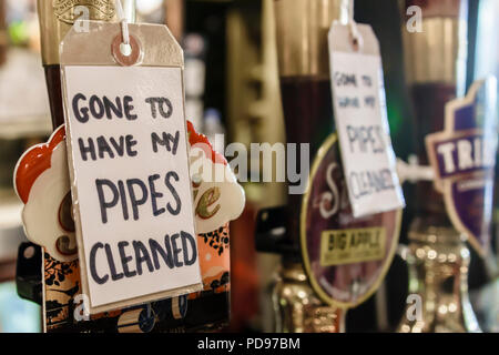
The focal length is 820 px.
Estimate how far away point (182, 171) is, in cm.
36.2
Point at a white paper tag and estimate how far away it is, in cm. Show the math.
Position in the image: (131, 181)
Opposite edges: (118, 68), (142, 301)
Span in pixels = √((142 - 118)² + (301 - 68)²) = 234 px
Physical span ≈ 10.0 cm
Distance = focal length · physical span / span in pixels = 820 · 10.0 / 234 = 35.0 cm
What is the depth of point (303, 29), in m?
0.420
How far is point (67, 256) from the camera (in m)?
0.346
